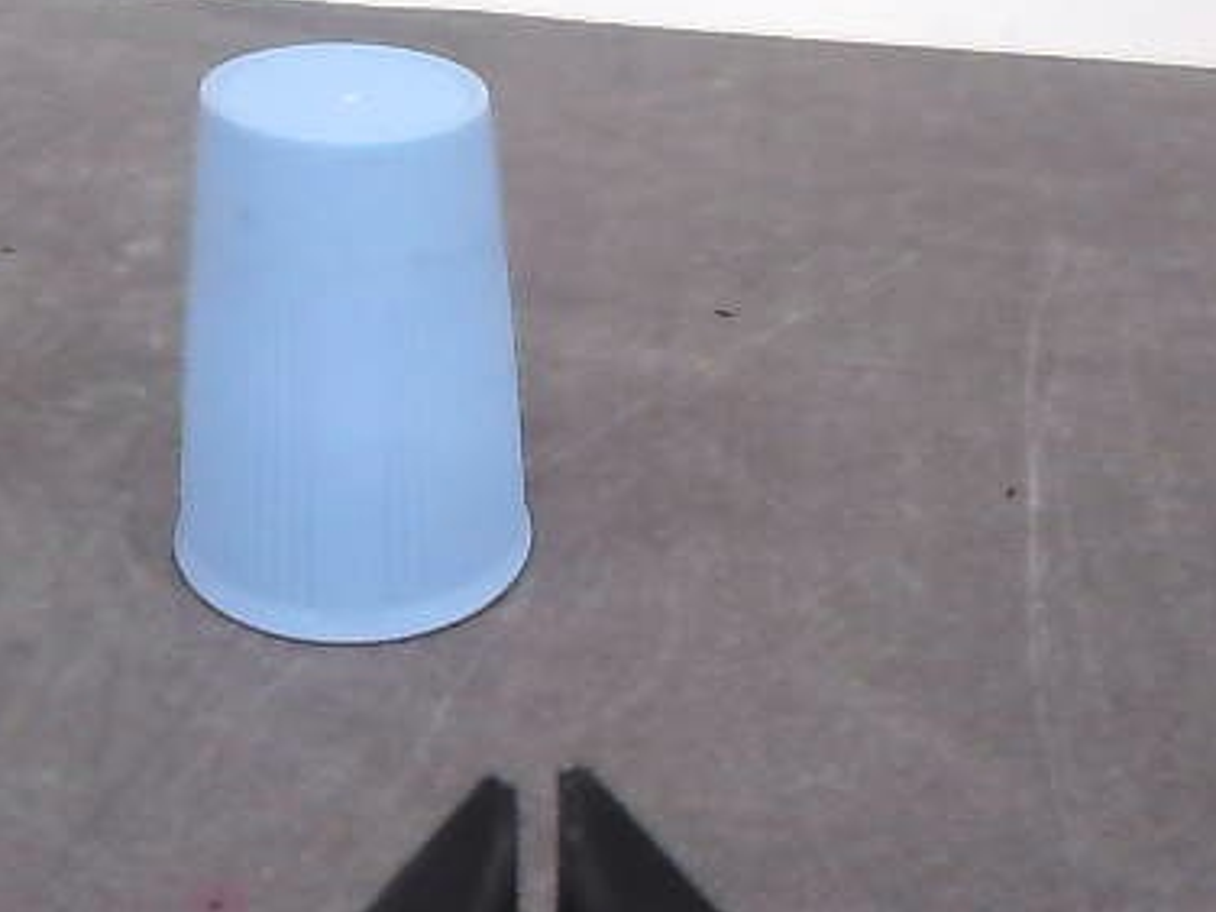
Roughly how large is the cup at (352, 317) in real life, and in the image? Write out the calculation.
Real size: about 12.5 cm
Opposite edges: (352, 43), (352, 641)
Size in the image = 641 - 43 = 598 px
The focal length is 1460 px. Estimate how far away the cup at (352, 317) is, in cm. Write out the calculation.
Depth = focal length * real size / size in the image = 1460 * 12.5 / 598 = 30.5 cm
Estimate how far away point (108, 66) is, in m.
0.612
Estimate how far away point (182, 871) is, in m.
0.262
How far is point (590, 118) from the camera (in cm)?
59.6
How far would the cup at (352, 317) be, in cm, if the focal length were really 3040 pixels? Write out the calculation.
Depth = focal length * real size / size in the image = 3040 * 12.5 / 598 = 63.5 cm
